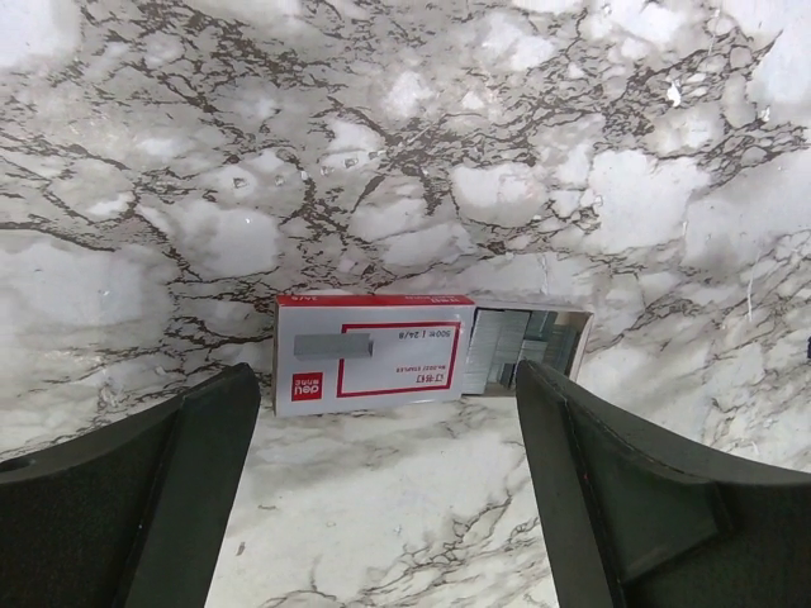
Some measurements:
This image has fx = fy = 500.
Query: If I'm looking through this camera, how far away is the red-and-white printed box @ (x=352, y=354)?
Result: 165 millimetres.
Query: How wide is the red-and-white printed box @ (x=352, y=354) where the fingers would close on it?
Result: Something like 40 millimetres.
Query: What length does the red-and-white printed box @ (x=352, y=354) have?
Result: Estimated 67 millimetres.
